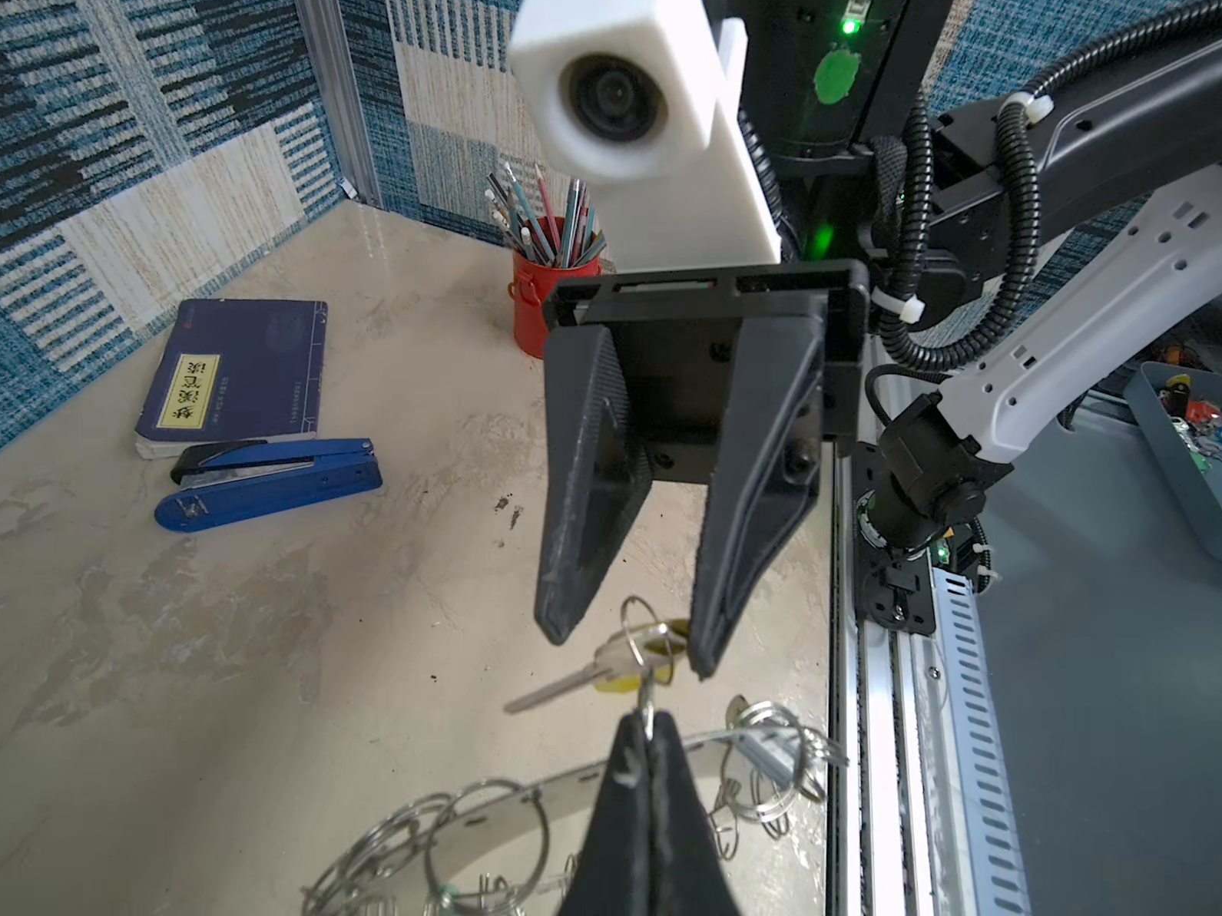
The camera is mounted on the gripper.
(1) Compared to 10 centimeters, is the blue stapler near x=245, y=479 wider? Yes or no?
Solution: no
(2) How far apart are the blue stapler near x=245, y=479 and the navy book near x=235, y=386 in real space, point to point?
Solution: roughly 12.4 centimeters
